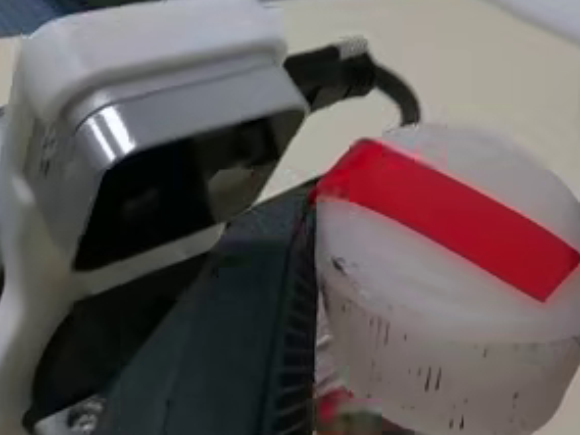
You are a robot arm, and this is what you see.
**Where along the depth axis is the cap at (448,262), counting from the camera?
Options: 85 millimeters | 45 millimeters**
85 millimeters

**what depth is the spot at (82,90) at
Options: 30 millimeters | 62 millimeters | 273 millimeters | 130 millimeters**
130 millimeters

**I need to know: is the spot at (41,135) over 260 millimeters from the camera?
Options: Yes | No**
No

